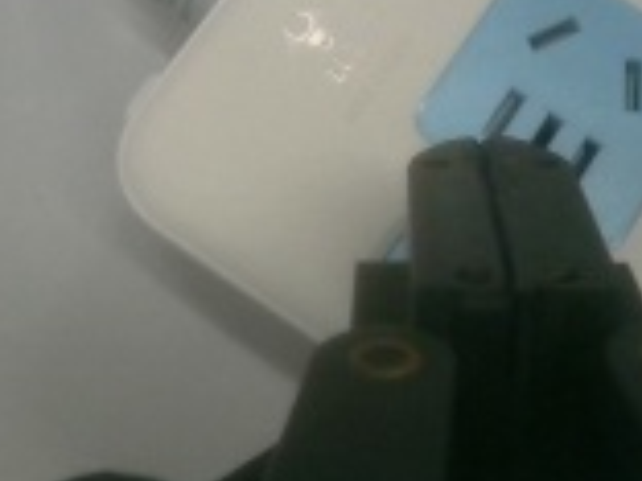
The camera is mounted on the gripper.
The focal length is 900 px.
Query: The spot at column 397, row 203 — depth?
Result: About 0.125 metres
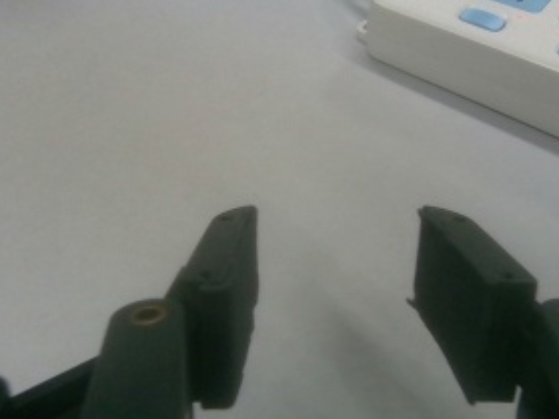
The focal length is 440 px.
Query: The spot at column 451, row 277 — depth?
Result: About 0.081 metres
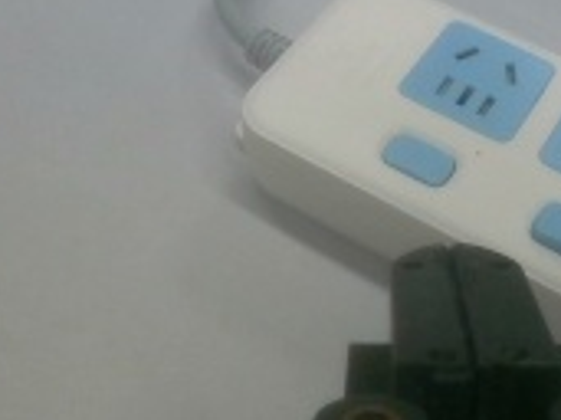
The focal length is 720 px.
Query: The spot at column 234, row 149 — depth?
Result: About 0.222 metres
